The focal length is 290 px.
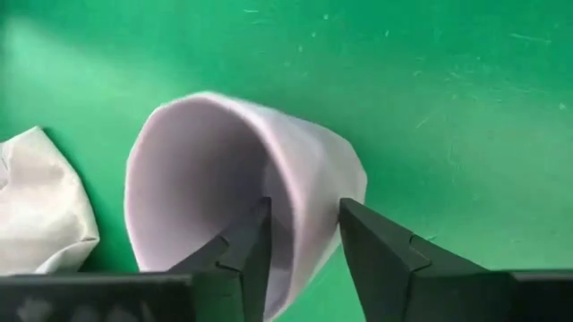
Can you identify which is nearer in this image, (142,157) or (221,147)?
(142,157)

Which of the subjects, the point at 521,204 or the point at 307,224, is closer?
the point at 307,224

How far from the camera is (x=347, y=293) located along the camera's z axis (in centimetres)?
19.1

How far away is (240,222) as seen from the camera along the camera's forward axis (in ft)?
0.263

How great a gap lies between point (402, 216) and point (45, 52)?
33.2 cm

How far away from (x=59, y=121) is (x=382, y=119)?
278 millimetres

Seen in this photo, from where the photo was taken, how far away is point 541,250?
0.518ft

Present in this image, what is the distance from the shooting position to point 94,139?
25.0cm

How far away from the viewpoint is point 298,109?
7.67 inches

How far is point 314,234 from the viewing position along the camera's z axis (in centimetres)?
10.3

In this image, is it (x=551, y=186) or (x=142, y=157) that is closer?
(x=142, y=157)

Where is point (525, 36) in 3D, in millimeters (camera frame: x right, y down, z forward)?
(130, -68, 156)

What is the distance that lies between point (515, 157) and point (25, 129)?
0.395m

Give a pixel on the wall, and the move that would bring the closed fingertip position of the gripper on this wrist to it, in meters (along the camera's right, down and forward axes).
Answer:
(299,210), offset (-0.006, -0.003, -0.014)

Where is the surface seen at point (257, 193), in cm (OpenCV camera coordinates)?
(-1.8, 2.0, 18.1)

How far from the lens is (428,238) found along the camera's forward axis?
0.174 meters

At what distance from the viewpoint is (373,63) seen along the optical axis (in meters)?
0.179
